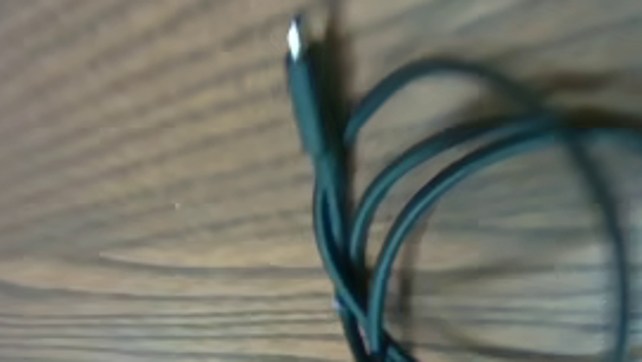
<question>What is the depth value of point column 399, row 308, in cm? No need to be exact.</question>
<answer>It's 20 cm away.</answer>
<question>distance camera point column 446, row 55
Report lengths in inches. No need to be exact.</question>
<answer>It's about 6 in away.</answer>
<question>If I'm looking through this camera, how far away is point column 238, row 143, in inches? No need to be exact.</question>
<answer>Maybe 8 in.</answer>
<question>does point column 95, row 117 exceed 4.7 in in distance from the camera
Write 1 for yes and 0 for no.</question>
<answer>1</answer>
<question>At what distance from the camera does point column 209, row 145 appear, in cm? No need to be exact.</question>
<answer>Point column 209, row 145 sits about 21 cm away.</answer>
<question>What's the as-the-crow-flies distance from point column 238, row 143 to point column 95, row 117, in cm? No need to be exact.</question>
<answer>Somewhere around 5 cm.</answer>
